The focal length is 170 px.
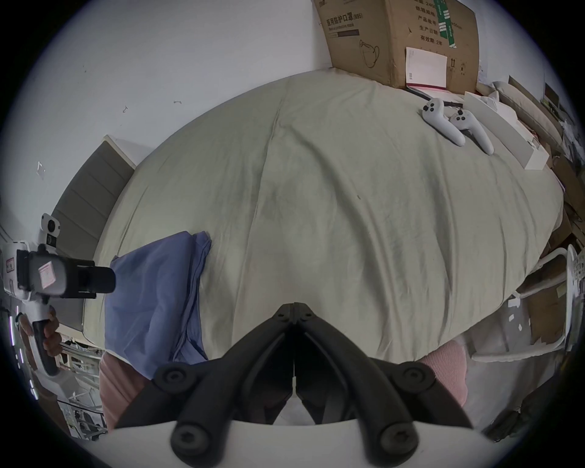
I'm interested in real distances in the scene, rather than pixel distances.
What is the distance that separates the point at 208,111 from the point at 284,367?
1151mm

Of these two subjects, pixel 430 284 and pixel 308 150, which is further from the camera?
pixel 308 150

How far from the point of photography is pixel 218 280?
194 millimetres

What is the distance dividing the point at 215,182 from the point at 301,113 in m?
0.26

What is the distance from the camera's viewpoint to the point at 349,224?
181 millimetres

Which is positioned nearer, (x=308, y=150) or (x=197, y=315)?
(x=197, y=315)

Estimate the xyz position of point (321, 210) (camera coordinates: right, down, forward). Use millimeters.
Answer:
(35, -28, 200)

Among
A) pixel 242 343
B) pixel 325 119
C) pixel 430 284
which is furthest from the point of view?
pixel 325 119

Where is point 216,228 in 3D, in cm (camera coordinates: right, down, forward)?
(-11.1, -0.9, 23.8)

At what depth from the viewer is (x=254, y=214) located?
0.23 metres

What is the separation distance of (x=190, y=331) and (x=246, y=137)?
0.40m

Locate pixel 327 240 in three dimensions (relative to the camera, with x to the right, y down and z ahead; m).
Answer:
(0.037, 0.006, 0.180)

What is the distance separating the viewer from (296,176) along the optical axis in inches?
9.45

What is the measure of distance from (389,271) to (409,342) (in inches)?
2.80

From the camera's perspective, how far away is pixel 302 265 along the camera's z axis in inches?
6.86

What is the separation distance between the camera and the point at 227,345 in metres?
0.15

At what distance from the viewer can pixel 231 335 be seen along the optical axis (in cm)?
15.6

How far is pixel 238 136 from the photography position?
1.247 ft

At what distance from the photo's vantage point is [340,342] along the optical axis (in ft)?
0.21

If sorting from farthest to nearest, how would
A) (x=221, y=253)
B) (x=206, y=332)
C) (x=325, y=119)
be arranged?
(x=325, y=119), (x=221, y=253), (x=206, y=332)

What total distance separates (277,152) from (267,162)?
28mm

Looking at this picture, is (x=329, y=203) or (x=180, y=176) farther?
(x=180, y=176)

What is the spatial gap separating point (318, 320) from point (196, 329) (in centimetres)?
16.7
